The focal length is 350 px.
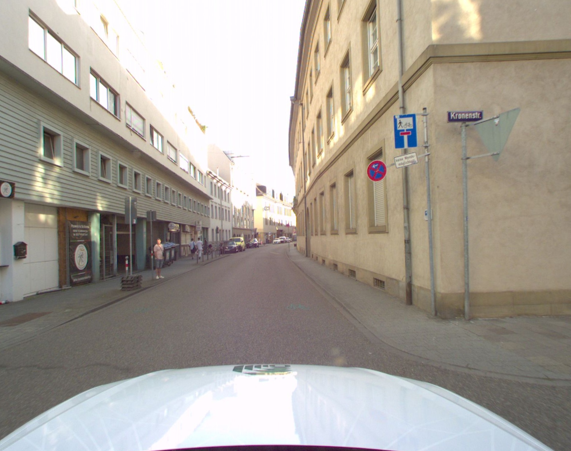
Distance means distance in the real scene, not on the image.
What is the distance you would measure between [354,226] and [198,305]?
279 inches

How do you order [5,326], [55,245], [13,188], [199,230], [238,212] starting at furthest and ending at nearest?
[238,212]
[199,230]
[55,245]
[13,188]
[5,326]

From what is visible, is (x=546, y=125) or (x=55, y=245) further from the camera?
(x=55, y=245)

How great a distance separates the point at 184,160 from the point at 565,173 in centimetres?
2831

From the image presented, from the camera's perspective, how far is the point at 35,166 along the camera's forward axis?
10277 millimetres

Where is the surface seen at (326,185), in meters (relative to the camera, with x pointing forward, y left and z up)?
(17.42, -1.93, 1.90)

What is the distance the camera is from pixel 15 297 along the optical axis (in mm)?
9525

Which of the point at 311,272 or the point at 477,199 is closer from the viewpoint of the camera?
the point at 477,199

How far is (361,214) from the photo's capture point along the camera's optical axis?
11.7m

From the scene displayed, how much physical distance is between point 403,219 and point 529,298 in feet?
8.66

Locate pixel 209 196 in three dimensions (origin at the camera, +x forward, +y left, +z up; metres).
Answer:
(39.30, 8.70, 3.19)

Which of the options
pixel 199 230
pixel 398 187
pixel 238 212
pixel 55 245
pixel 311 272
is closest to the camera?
pixel 398 187

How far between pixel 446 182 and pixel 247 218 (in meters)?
65.3

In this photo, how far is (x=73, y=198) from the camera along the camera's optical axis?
40.2 ft

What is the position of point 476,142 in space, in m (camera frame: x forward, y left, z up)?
(6.86, -3.49, 1.50)

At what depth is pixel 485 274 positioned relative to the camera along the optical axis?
6.83 m

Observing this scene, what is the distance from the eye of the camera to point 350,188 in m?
13.7

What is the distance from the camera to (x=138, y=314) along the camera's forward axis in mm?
7429

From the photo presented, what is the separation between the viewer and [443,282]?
267 inches

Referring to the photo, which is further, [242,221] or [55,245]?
[242,221]

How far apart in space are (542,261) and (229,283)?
864 centimetres

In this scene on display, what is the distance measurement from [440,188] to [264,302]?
179 inches

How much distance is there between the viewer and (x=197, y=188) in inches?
1286
